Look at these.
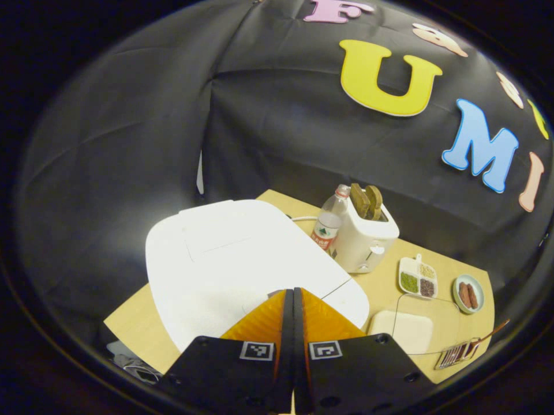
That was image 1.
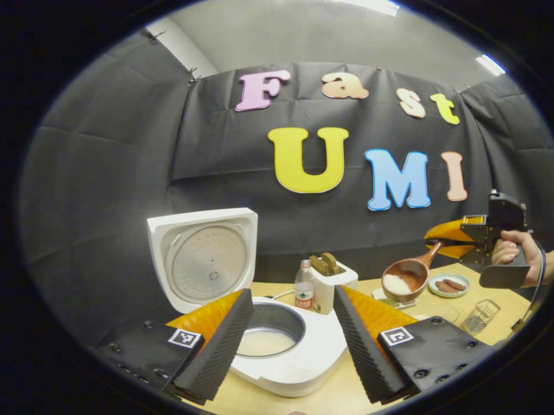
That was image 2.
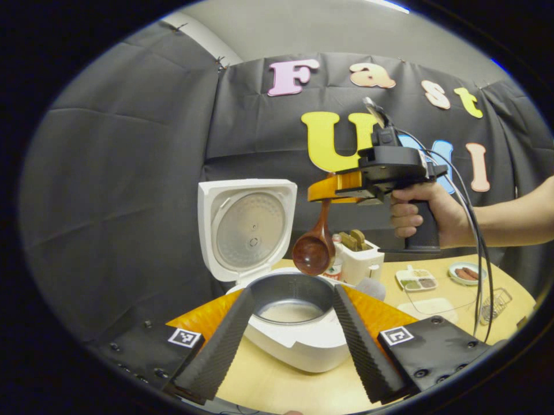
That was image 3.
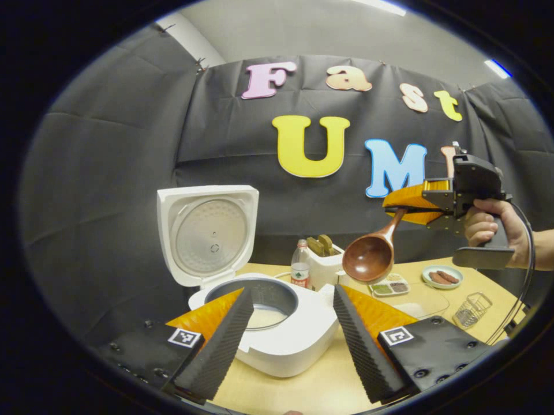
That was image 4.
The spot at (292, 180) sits 0.827 metres from the camera.
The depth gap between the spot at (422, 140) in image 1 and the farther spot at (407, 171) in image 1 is 0.078 metres.
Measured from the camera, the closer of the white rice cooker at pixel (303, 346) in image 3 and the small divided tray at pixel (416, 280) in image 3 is the white rice cooker.
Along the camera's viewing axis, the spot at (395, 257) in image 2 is 0.754 metres out.
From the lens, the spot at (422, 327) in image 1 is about 0.270 metres away.
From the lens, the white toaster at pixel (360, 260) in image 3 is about 0.544 metres away.
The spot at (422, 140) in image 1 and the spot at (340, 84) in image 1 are 0.345 metres apart.
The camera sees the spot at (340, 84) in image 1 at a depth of 0.452 metres.
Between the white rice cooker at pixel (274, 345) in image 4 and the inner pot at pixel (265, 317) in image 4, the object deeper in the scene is the inner pot.
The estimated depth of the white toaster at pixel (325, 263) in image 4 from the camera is 0.579 metres.
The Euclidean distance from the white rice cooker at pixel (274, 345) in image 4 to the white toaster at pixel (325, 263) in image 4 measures 0.412 metres.
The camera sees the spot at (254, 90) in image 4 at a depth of 0.802 metres.
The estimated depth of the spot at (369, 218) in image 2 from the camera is 0.767 metres.
